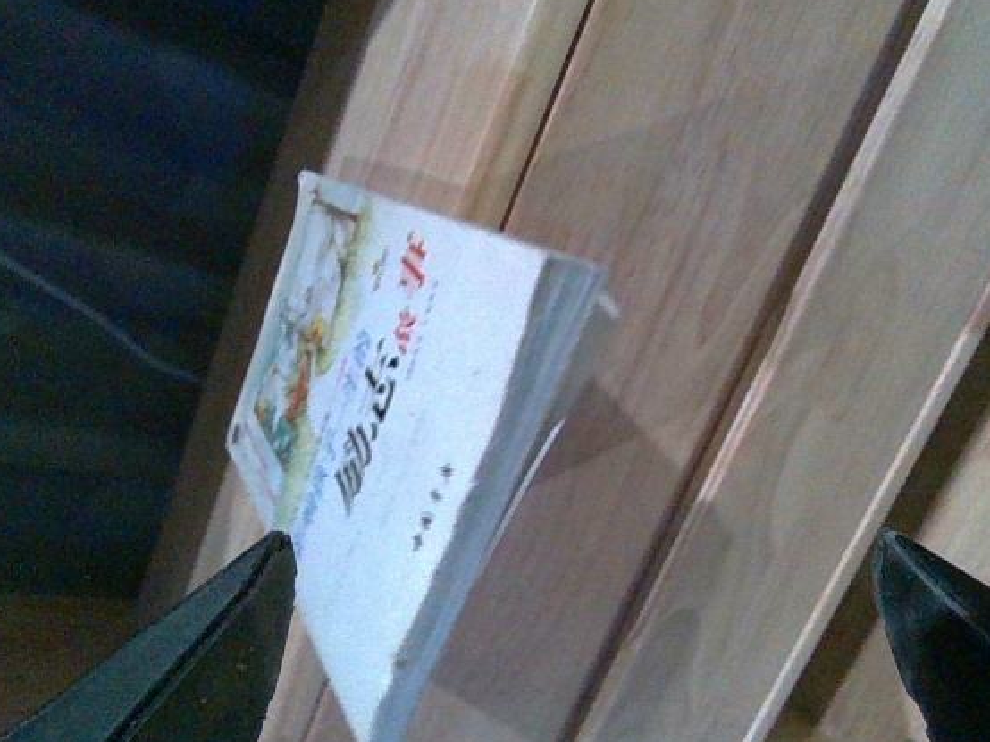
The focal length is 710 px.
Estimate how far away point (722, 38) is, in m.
0.257
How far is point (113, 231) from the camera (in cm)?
51.1
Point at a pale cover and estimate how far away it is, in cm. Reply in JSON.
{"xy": [406, 481], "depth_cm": 19.3}
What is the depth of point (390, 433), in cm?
20.5
